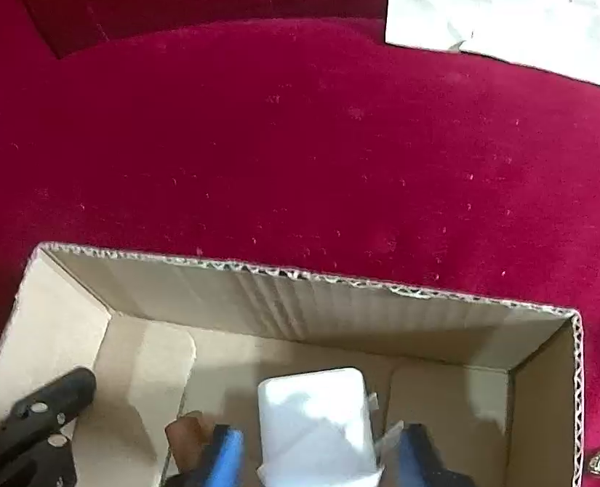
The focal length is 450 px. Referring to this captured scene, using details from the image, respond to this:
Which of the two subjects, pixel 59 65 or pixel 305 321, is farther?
pixel 59 65

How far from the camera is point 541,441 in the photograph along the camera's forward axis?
12.3 cm

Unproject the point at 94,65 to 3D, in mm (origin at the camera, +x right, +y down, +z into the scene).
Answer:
(-188, -172, 362)

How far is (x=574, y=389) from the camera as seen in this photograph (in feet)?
0.352

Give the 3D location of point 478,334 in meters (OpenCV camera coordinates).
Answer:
(0.062, 0.031, 0.145)

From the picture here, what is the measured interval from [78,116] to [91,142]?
45mm

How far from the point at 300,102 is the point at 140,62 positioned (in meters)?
0.165

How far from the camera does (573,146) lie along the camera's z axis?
23.2cm

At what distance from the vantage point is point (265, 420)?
6.04 inches

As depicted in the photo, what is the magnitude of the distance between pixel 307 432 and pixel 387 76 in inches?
9.02

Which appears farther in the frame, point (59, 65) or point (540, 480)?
point (59, 65)

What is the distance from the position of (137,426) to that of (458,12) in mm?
334

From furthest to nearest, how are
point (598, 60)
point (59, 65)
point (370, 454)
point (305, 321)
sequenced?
point (59, 65) > point (598, 60) > point (305, 321) > point (370, 454)

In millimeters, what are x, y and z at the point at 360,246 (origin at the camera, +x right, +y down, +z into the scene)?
(29, 1, 217)

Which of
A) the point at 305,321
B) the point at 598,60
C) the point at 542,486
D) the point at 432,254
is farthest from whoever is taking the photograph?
the point at 598,60

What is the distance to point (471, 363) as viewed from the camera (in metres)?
0.172

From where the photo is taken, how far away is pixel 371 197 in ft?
0.757

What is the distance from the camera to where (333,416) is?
151mm

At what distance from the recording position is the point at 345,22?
1.071ft

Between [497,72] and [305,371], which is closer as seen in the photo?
[305,371]

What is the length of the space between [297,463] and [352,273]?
0.311 ft

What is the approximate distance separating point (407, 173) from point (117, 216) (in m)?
0.168

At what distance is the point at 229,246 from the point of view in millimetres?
228
